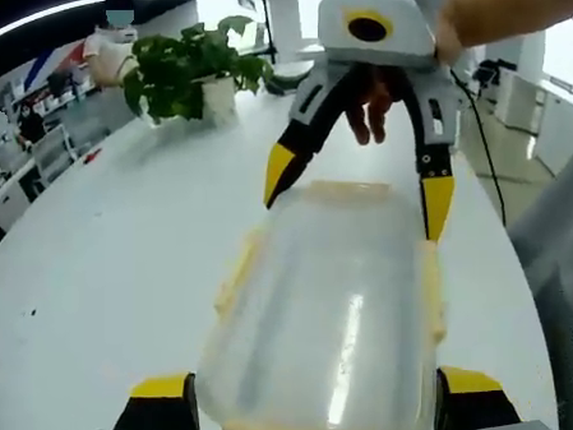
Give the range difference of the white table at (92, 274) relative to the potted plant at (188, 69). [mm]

-211

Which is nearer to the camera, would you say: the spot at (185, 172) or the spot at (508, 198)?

spot at (185, 172)

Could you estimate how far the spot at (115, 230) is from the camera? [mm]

348

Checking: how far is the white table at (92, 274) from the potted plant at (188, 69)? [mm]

437

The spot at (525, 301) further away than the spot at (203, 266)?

No.

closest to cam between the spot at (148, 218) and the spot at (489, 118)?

spot at (148, 218)

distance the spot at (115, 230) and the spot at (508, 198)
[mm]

2129

